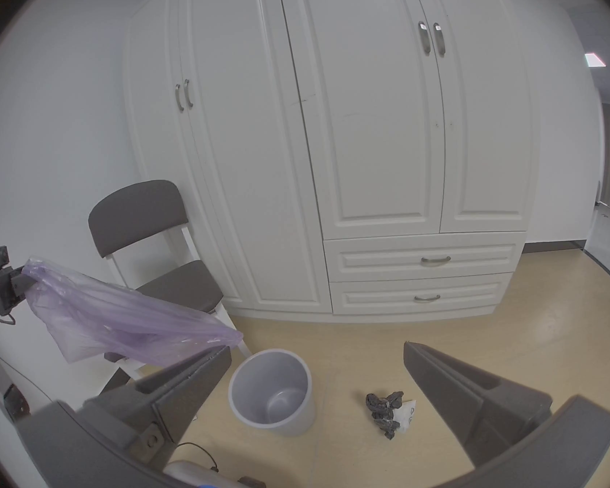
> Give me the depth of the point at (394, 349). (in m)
It's roughly 0.654 m from the lens.
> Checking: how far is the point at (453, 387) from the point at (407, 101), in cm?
That's roughly 60.8 cm.
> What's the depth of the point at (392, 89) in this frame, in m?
It's roughly 0.395 m from the lens.
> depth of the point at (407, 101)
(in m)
Roughly 0.401 m from the viewpoint.
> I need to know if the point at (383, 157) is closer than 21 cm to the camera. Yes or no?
no
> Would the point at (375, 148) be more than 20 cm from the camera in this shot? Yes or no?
yes
